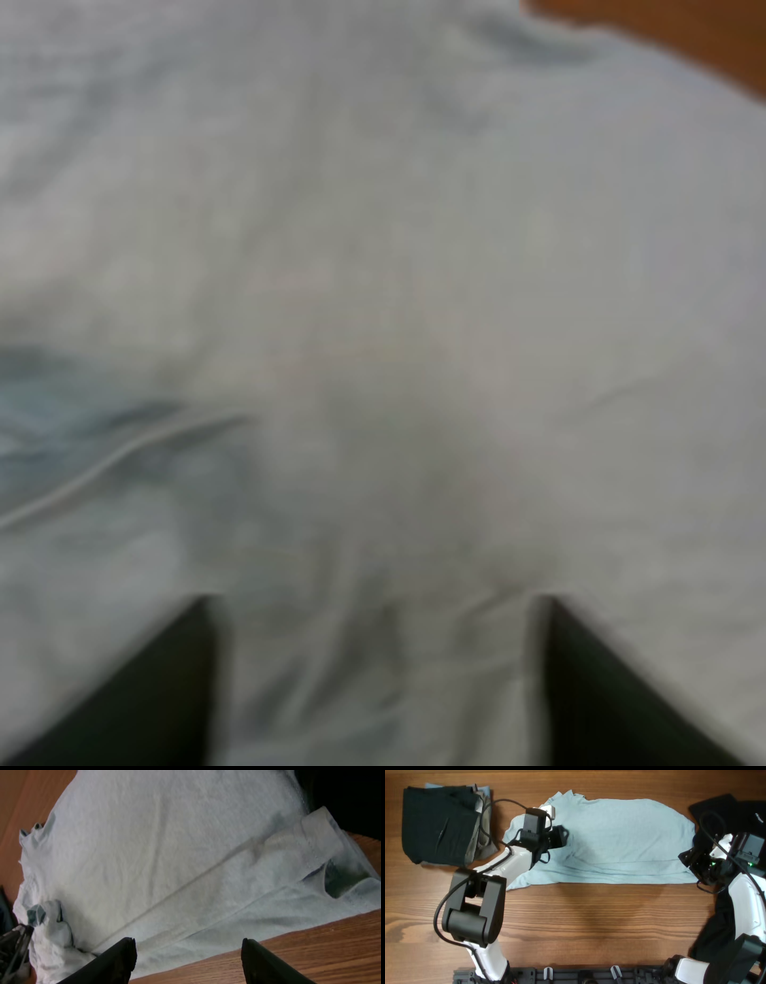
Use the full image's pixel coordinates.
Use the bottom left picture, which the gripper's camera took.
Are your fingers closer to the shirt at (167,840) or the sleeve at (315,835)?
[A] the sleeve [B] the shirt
A
